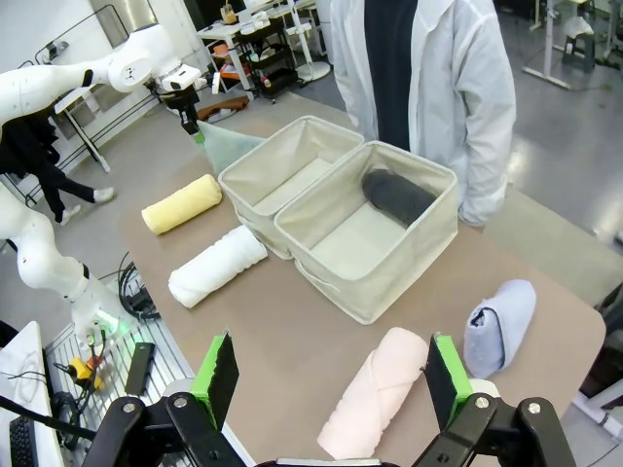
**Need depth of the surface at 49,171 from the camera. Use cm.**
about 240.7cm

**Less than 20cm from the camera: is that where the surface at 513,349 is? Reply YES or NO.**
NO

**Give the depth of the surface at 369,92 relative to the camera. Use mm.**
about 710mm

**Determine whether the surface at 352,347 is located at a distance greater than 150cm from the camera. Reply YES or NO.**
NO

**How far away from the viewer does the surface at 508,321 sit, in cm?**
about 40.4cm

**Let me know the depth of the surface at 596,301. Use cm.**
about 131.5cm

